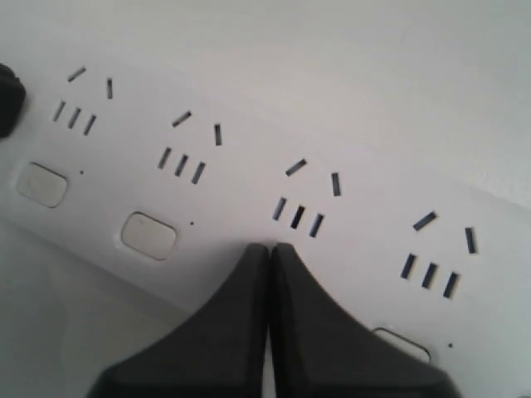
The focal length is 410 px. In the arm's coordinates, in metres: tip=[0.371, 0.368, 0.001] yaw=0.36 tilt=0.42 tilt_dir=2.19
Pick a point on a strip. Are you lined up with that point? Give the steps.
Strip: pixel (280, 209)
Where the gripper would land: (271, 293)
Gap right in the image ≈ 0.002 m
Gap up in the image ≈ 0.026 m
Image right, in the arm's axes = (cos(yaw), sin(yaw)) = (cos(0.36), sin(0.36)) = (0.936, 0.352)
Image up, in the arm's axes = (-sin(yaw), cos(yaw)) = (-0.352, 0.936)
Move = gap right * image right + gap up * image up = 0.002 * (0.936, 0.352) + 0.026 * (-0.352, 0.936) = (-0.007, 0.025) m
Goal = tip + move = (0.371, 0.368) + (-0.007, 0.025) = (0.364, 0.393) m
Distance to move = sqrt((-0.007)^2 + 0.025^2) = 0.026 m
Lined up (within 0.02 m)? 0.026 >= 0.02, so no
